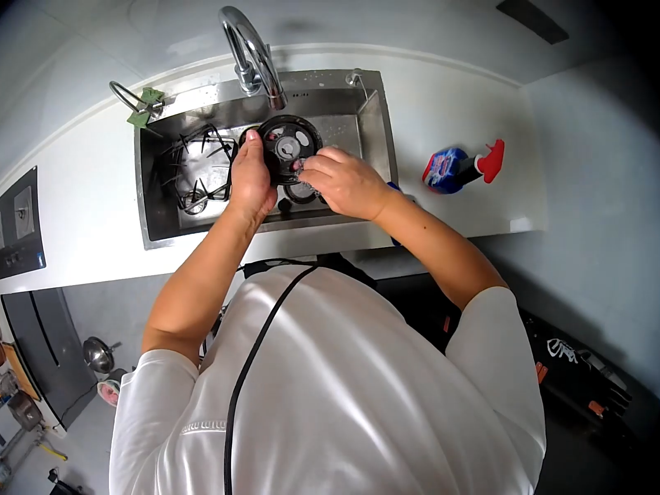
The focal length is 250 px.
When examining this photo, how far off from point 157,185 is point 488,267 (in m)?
0.927

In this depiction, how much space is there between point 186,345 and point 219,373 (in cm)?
10.3

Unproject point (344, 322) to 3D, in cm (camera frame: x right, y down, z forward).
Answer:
(1.8, 8.6, 28.3)

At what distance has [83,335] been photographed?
122.8cm

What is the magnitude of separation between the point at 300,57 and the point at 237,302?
2.167 ft

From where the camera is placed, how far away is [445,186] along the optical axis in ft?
1.928

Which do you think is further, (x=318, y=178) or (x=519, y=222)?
(x=519, y=222)

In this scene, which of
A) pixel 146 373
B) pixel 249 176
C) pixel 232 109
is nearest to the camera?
pixel 146 373

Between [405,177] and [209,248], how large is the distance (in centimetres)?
54.5

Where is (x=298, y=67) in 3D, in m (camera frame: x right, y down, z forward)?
(-0.073, -0.504, 0.570)

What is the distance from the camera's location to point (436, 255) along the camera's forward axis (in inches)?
14.18

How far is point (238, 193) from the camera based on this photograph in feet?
1.175

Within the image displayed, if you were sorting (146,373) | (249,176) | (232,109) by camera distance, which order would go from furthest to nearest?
1. (232,109)
2. (249,176)
3. (146,373)

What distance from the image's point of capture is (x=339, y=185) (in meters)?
0.365

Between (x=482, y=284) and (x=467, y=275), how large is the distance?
30 mm

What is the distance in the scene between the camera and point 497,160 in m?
0.422

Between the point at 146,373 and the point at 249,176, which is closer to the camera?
the point at 146,373

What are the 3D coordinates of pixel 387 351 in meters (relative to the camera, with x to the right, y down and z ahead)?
(0.061, 0.106, 0.241)

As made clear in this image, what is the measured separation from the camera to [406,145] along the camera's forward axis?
650 mm

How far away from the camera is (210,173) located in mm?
783

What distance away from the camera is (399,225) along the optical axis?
0.388 metres

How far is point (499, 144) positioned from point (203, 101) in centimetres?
73.6
